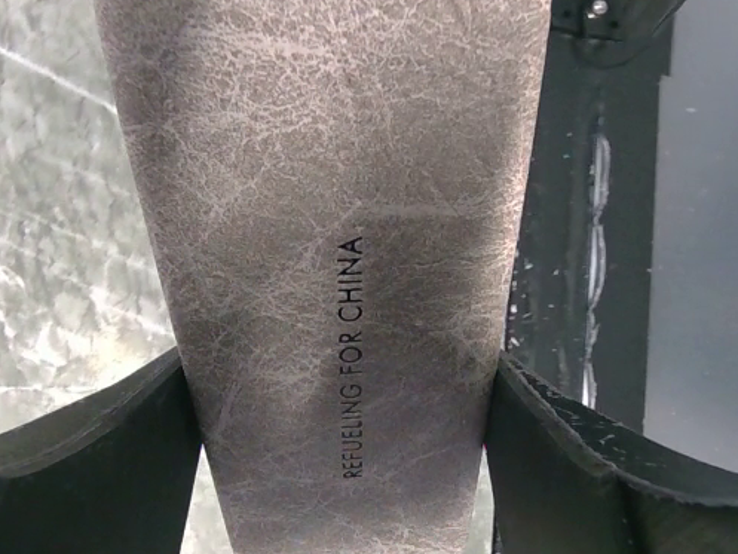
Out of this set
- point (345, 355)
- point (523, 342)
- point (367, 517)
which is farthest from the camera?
point (523, 342)

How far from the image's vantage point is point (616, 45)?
0.424 metres

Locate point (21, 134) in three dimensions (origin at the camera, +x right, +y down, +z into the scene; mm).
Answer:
(-192, -79, 321)

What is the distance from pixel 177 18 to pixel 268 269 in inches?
1.66

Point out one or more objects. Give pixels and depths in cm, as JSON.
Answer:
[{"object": "case", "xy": [345, 198], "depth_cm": 9.7}]

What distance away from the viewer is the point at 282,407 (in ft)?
0.401

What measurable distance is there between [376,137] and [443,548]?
0.120 metres

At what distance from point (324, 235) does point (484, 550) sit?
373 mm

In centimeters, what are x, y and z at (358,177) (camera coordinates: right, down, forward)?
(-0.2, -1.6, 9.5)

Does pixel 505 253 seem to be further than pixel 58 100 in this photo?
No

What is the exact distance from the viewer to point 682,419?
1.459 feet

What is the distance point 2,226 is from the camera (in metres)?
0.319

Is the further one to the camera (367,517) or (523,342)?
(523,342)

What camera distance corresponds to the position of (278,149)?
0.091 m

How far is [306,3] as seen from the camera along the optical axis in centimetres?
8.0

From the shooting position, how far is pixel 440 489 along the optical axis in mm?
143

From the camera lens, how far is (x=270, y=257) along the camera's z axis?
102 millimetres

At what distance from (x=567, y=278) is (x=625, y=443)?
1.138 feet
